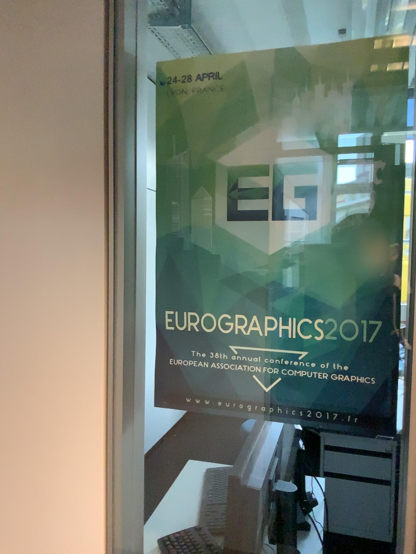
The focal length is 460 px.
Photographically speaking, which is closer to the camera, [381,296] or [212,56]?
[381,296]

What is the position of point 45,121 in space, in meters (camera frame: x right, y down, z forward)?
(-0.26, -0.25, 0.75)

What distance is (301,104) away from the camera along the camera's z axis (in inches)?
29.3

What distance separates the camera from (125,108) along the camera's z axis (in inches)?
28.2

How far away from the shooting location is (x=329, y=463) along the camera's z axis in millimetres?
1373

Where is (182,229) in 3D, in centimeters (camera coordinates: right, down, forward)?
(-4, -7, 81)

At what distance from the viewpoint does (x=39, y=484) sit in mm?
789

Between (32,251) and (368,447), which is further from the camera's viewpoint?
(368,447)

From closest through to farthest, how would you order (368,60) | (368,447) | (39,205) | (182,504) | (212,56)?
(368,60), (39,205), (212,56), (368,447), (182,504)

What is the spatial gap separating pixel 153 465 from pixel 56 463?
1440mm

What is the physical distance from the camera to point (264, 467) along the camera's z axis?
3.39 feet

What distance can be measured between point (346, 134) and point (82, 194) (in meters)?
0.43

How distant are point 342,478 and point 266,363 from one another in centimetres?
78

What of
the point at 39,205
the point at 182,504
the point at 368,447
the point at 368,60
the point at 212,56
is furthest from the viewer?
the point at 182,504

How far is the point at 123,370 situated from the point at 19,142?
0.42 meters

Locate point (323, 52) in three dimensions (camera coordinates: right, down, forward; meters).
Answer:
(0.18, -0.35, 0.74)

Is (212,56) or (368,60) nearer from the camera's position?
(368,60)

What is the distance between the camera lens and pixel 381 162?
0.70 metres

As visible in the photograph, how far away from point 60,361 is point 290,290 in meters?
0.40

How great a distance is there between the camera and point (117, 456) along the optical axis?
757 mm

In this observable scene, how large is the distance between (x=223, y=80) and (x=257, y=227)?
257 mm

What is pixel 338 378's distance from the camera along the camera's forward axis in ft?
2.42

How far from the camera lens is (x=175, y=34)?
133 cm
